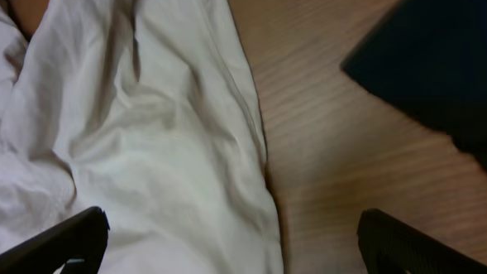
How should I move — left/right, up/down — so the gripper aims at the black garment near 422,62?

right: 15.0 cm, up: 2.8 cm

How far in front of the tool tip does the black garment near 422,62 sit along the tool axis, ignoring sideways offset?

14.1 cm

